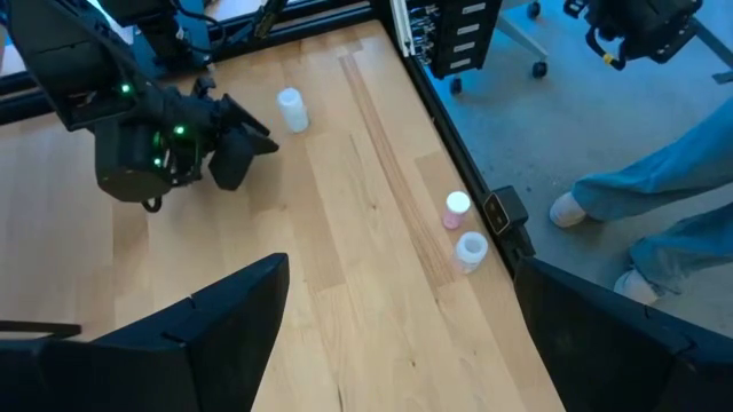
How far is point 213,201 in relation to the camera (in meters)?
0.510

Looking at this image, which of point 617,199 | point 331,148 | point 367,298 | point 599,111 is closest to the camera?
point 367,298

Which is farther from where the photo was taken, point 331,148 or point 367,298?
point 331,148

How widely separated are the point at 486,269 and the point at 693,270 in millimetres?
983

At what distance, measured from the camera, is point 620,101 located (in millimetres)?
1523

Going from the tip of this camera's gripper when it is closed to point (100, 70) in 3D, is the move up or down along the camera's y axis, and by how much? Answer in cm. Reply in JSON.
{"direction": "up", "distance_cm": 14.6}

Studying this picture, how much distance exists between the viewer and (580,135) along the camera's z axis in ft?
4.787

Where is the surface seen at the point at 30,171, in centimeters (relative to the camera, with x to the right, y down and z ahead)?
(-50.7, -5.7, 54.6)

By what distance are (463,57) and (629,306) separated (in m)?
0.798

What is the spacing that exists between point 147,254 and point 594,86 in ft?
5.747

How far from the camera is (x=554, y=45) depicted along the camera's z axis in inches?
65.70

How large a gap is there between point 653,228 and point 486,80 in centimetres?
85.2

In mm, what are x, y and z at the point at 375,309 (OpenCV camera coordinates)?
(6, 118, 437)

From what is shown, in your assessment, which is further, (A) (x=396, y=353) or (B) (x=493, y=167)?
(B) (x=493, y=167)

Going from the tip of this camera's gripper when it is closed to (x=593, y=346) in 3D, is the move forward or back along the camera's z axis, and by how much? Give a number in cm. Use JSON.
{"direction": "back", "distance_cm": 3.7}

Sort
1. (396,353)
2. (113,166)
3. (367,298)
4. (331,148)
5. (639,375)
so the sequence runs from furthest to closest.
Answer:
(331,148)
(367,298)
(396,353)
(113,166)
(639,375)

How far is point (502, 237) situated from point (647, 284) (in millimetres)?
986

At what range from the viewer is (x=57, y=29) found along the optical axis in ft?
1.024

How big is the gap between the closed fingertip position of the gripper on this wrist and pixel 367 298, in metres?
0.346

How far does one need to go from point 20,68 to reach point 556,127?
5.215ft

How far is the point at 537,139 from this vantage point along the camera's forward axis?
1.462 m

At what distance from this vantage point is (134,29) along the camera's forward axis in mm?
625

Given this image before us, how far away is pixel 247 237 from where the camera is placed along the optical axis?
48.5 centimetres

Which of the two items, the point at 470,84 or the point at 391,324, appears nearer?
the point at 391,324

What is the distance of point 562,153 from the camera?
143.0cm

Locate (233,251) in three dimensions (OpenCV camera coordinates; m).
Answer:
(-0.177, 0.054, 0.478)

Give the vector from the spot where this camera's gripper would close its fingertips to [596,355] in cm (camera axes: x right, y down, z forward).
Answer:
(3.5, 1.0, -3.7)
